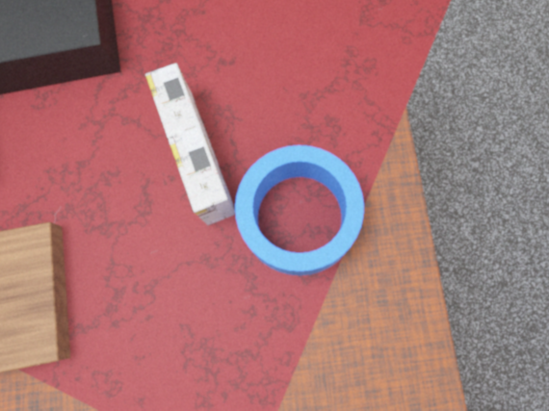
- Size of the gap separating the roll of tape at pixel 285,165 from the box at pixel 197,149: 5mm
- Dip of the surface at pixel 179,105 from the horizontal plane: 0°
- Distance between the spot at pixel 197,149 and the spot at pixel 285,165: 73mm
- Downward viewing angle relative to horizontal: 77°
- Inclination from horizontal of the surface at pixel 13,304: 0°
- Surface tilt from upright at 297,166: 1°
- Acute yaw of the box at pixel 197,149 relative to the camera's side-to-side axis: 69°
